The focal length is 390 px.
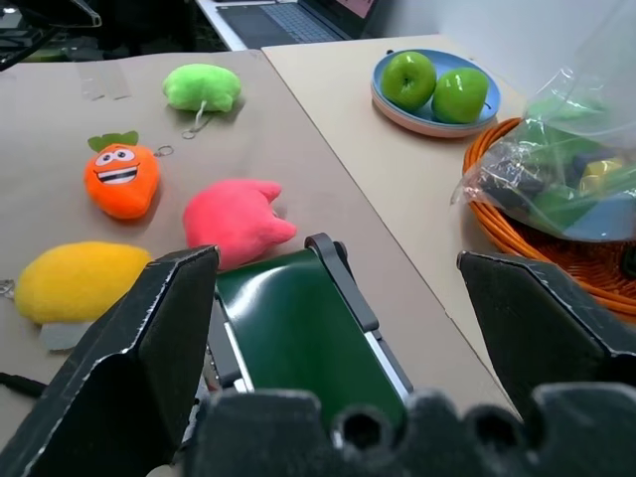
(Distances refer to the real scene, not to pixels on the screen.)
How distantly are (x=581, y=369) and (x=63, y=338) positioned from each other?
32.1 cm

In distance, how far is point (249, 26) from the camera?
100.3 centimetres

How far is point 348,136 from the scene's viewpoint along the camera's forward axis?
0.53m

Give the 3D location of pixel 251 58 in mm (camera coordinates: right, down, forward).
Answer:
(-101, -297, 647)

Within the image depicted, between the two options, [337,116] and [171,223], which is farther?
[337,116]

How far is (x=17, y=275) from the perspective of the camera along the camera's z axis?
0.33m

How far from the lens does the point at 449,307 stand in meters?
0.36

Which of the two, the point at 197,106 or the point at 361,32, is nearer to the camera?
the point at 197,106

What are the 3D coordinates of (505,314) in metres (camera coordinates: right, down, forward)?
(0.041, 0.016, 0.083)

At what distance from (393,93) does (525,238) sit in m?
0.26

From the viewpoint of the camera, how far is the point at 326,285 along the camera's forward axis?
0.29 metres

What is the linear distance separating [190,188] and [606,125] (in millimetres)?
385

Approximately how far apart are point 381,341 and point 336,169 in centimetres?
26.1

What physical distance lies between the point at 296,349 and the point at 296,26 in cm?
101.3

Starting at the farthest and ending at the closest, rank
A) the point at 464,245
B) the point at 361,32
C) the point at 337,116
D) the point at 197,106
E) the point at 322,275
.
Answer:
the point at 361,32
the point at 337,116
the point at 197,106
the point at 464,245
the point at 322,275

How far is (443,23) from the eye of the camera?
72.4cm

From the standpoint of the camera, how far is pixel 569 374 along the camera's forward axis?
64mm

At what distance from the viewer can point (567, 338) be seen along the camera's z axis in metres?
0.06

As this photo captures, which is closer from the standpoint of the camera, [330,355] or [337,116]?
[330,355]

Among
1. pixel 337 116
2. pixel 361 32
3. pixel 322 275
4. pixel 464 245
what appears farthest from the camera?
pixel 361 32

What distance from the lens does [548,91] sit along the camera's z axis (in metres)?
0.40

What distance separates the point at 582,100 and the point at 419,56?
0.792 ft

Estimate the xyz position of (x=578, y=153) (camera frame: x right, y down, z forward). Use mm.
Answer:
(228, -72, 333)
